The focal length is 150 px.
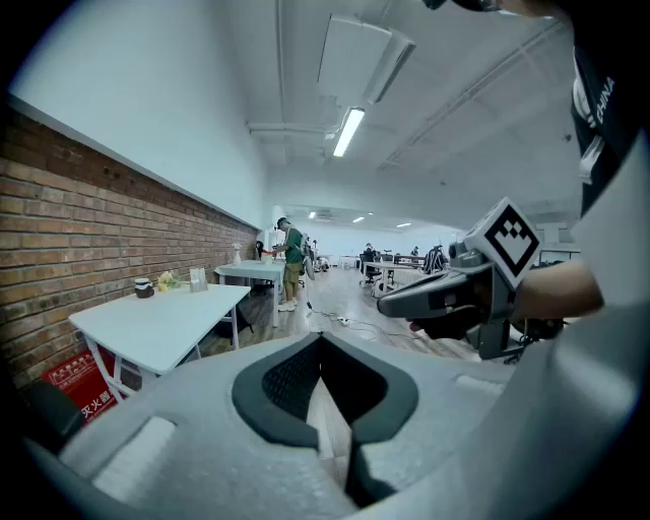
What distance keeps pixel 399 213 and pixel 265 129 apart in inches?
146.96

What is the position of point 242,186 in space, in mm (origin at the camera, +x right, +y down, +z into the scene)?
(-1172, -1049, 1985)

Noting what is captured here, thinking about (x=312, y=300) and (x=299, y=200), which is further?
(x=299, y=200)

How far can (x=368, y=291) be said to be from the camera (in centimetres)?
385.7

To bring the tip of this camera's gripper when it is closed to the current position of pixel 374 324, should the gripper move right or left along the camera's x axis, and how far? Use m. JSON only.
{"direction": "right", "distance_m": 0.759}

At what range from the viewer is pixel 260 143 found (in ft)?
7.898

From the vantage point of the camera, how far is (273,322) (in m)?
1.855

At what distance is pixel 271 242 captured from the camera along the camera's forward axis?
3.770 metres

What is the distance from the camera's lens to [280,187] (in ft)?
11.345

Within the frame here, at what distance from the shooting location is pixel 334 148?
248.3 centimetres

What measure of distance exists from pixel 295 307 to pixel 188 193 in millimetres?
2248

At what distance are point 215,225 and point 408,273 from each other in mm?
2866

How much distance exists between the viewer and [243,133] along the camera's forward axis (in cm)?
162.8

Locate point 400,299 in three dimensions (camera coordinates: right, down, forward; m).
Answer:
(0.085, 0.045, 0.151)

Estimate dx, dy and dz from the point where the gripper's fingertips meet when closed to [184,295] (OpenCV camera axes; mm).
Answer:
(-749, 149, 538)

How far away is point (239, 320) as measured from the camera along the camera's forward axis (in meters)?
1.667

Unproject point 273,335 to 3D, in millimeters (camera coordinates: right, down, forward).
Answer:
(-572, 928, 1655)

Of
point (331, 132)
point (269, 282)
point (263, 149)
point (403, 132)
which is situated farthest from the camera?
point (269, 282)

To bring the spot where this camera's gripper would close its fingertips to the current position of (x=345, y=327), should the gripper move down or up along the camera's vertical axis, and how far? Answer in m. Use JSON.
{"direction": "down", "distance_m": 0.913}

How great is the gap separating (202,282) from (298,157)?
3663mm

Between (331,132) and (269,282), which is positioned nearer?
(331,132)

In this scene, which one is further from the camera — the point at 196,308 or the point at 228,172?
the point at 228,172

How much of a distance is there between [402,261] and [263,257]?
3.985 meters

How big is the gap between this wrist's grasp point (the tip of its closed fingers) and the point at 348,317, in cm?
242.5

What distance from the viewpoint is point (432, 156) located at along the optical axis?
2809 millimetres

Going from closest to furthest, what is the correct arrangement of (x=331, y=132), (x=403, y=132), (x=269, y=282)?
(x=331, y=132)
(x=403, y=132)
(x=269, y=282)

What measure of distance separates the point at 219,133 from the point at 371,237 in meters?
5.018
